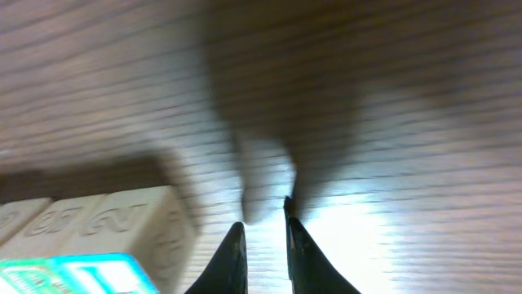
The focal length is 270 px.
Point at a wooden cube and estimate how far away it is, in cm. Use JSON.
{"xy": [139, 225], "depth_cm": 8.2}
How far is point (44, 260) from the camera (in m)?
0.08
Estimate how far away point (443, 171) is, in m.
0.08
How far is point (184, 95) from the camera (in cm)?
7.9
